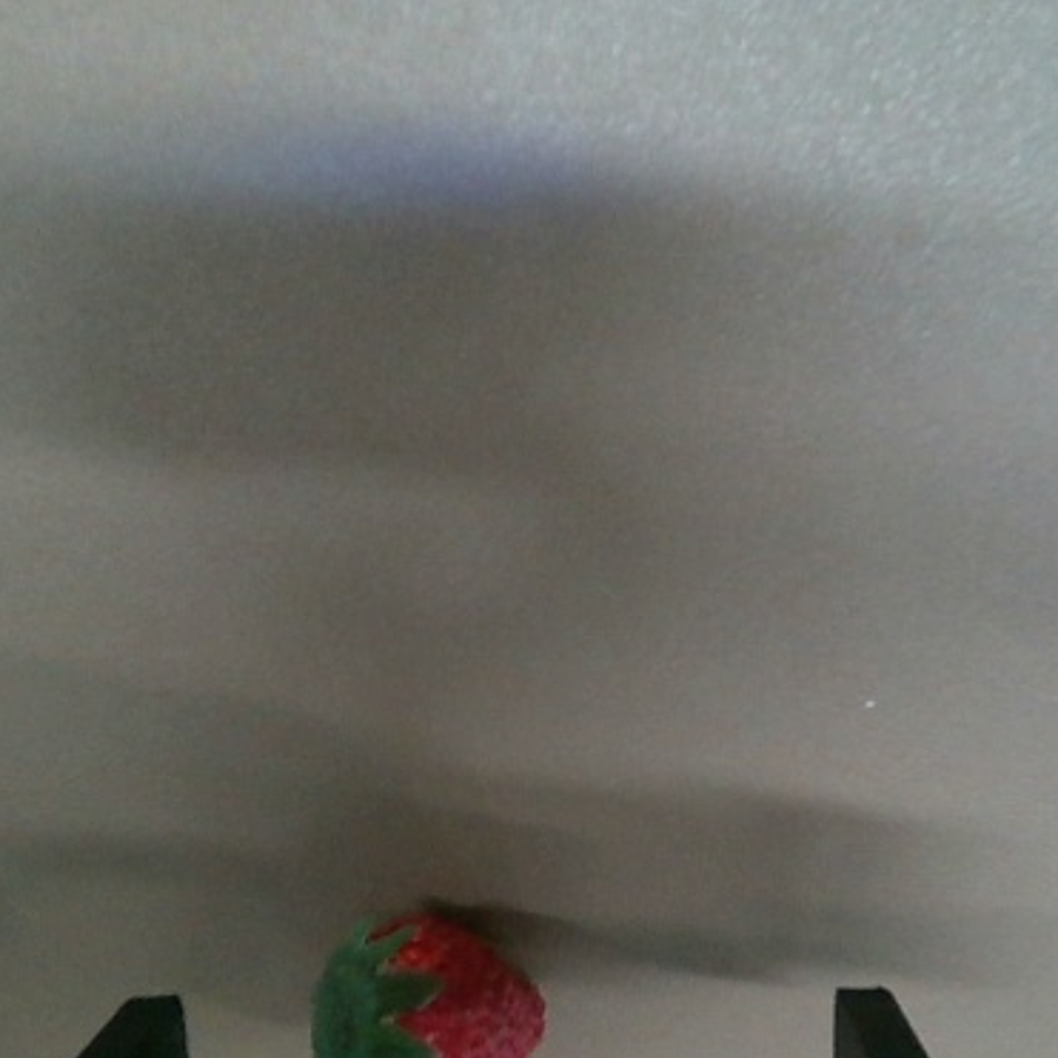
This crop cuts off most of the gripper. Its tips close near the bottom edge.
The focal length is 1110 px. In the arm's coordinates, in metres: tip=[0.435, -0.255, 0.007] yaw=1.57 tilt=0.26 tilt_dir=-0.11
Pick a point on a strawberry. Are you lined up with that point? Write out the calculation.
Strawberry: at (426, 1022)
Spot straight below the gripper: (516, 1045)
Gap right in the image ≈ -0.012 m
Gap up in the image ≈ 0.010 m
Image right, in the arm's axes = (cos(yaw), sin(yaw)) = (cos(1.57), sin(1.57)) = (0.001, 1.000)
Image up, in the arm's axes = (-sin(yaw), cos(yaw)) = (-1.000, 0.001)
Move = gap right · image right + gap up · image up = -0.012 · (0.001, 1.000) + 0.010 · (-1.000, 0.001) = (-0.010, -0.012) m
New position = tip + move = (0.435, -0.255) + (-0.010, -0.012) = (0.425, -0.267) m
Distance to move = √((-0.010)² + (-0.012)²) = 0.016 m
Lined up (within 0.02 m)? 0.016 < 0.02, so yes
